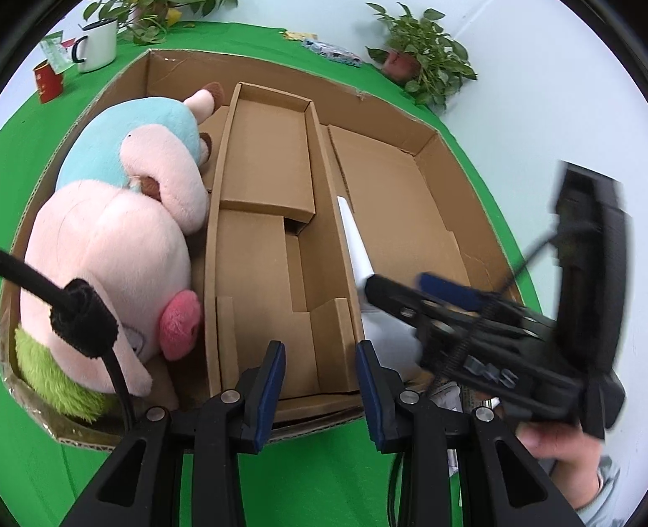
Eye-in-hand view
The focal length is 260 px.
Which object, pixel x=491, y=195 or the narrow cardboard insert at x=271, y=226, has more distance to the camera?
pixel x=491, y=195
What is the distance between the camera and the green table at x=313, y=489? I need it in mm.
140 millimetres
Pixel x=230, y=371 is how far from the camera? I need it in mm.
104 millimetres
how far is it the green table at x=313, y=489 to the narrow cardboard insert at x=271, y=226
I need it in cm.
20.6 centimetres
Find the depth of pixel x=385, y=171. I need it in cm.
35.2 centimetres
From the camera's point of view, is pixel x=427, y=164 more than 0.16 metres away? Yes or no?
yes
